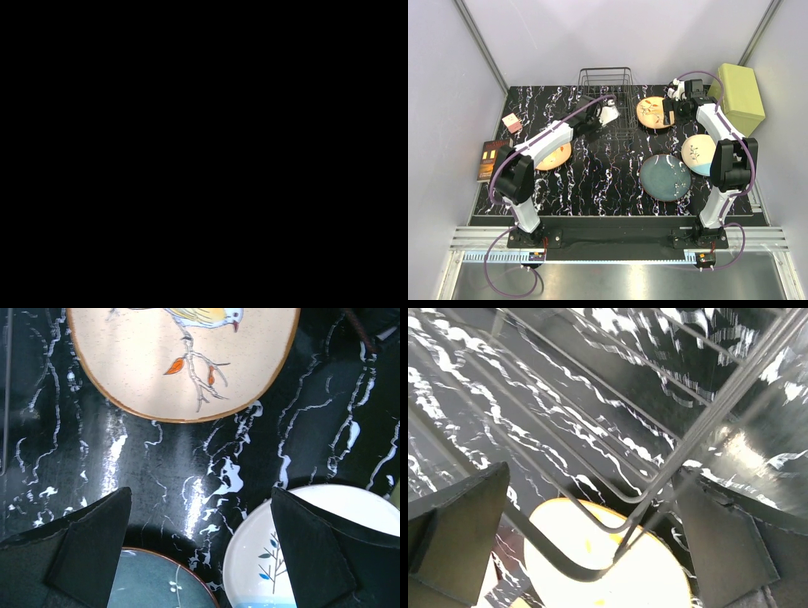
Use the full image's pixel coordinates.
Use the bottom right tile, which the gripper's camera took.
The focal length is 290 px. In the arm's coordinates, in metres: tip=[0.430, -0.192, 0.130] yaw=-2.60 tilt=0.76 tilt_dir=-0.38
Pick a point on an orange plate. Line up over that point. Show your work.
Orange plate: pixel (600, 556)
Going straight down, the gripper lands at: (659, 423)
Offset right in the picture ≈ -0.055 m
Offset up in the picture ≈ -0.159 m
Picture right, in the arm's axes = (cos(yaw), sin(yaw)) = (cos(-2.60), sin(-2.60)) = (-0.857, -0.516)
Picture up, in the arm's axes = (-sin(yaw), cos(yaw)) = (0.516, -0.857)
Move = offset right * picture right + offset up * picture up = -0.055 * (-0.857, -0.516) + (-0.159) * (0.516, -0.857) = (-0.035, 0.165) m
New position = tip + move = (0.430, -0.192) + (-0.035, 0.165) = (0.395, -0.027) m
Distance to move = sqrt((-0.035)^2 + 0.165^2) = 0.169 m
Lined up before moving (within 0.02 m)? 0.169 >= 0.02, so no
